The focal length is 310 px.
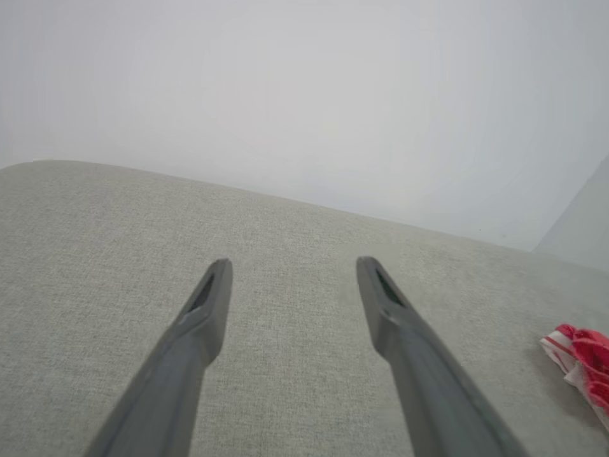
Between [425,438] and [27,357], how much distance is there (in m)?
0.235

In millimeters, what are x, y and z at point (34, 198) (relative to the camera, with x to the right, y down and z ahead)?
(-294, -33, 325)

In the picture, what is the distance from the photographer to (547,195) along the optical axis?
27.58 inches

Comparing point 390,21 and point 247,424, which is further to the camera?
point 390,21

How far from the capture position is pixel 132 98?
0.525 m

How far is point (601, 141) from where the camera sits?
2.095 feet

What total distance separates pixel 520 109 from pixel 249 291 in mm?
622

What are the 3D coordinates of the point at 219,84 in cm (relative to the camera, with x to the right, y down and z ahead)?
(-14.6, -24.8, 52.4)

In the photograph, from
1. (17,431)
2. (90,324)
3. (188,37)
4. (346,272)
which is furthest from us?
(188,37)

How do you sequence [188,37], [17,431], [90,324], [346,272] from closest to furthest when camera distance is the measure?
1. [17,431]
2. [90,324]
3. [346,272]
4. [188,37]

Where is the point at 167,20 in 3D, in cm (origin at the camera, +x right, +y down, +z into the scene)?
(-21.4, -32.5, 46.5)

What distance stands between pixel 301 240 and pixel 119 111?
1.411 ft

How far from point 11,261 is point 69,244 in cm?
4.3

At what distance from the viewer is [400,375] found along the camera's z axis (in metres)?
0.075

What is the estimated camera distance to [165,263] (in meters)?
0.278

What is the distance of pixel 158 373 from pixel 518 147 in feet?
2.485

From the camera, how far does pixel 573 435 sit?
0.239 metres

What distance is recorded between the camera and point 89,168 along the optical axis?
1.343 feet

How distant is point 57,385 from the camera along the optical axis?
0.584 ft

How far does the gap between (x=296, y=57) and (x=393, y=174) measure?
292 millimetres

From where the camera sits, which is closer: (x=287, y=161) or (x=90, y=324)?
(x=90, y=324)

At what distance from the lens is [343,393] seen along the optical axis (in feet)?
0.718

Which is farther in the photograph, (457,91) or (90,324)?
(457,91)
